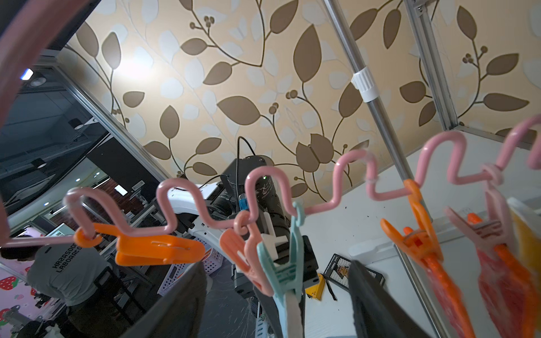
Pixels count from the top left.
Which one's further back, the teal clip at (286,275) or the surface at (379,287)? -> the teal clip at (286,275)
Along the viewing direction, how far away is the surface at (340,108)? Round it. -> 69 centimetres
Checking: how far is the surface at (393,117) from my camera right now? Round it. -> 70 centimetres
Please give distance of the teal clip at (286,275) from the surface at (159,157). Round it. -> 83 centimetres
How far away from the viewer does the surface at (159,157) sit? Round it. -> 78 centimetres
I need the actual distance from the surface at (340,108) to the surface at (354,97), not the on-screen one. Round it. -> 6 centimetres
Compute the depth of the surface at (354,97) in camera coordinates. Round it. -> 68 centimetres
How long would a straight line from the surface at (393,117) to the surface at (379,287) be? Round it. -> 77 centimetres
